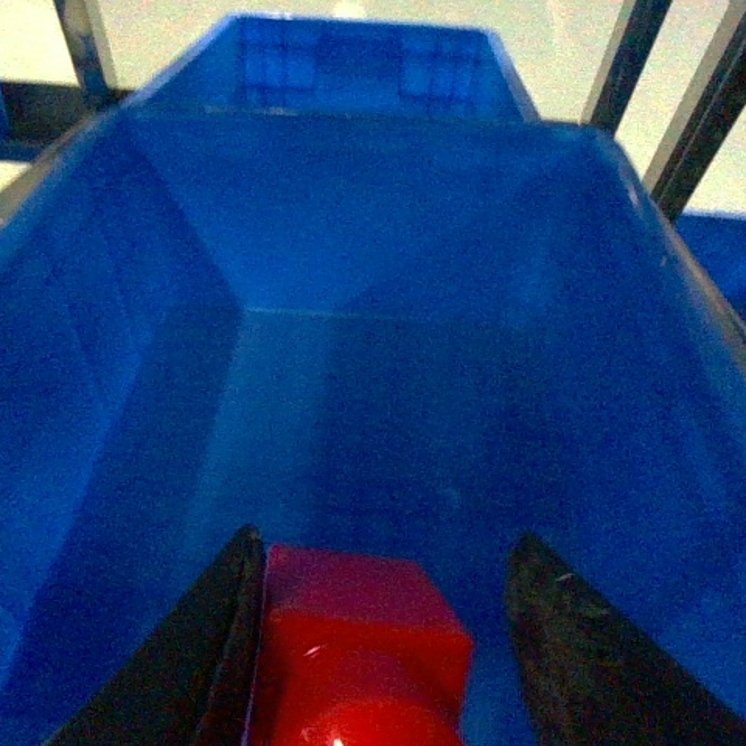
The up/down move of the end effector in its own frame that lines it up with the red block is 1 millimeter down.
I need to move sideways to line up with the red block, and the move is 3 millimeters to the left.
